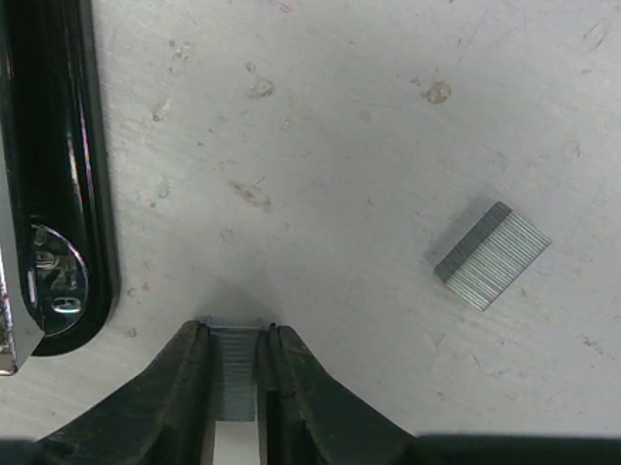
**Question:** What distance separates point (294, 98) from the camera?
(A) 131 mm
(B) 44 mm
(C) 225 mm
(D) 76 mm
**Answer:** A

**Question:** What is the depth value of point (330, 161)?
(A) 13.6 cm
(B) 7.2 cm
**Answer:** A

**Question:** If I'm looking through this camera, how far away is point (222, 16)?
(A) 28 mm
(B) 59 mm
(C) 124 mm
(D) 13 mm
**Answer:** C

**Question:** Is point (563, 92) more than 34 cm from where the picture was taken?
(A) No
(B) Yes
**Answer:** A

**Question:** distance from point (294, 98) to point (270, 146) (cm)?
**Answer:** 1.1 cm

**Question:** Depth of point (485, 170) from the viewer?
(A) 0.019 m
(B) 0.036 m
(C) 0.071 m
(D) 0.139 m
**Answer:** D

